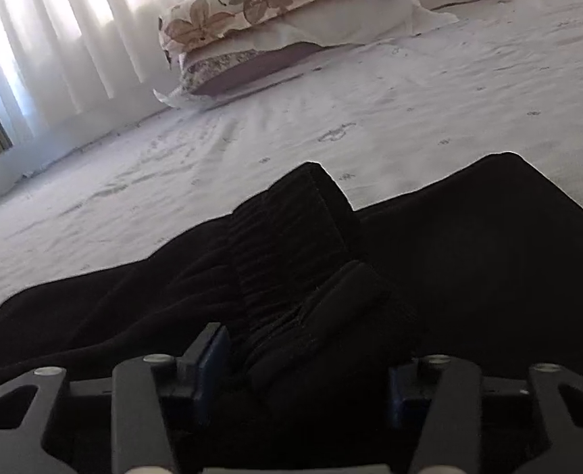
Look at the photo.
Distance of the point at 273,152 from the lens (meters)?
0.580

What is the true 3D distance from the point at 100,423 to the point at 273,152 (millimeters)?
510

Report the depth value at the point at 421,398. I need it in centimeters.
9.0

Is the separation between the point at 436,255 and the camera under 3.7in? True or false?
False.

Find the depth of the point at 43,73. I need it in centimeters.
168.2

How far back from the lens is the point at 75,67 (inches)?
66.4

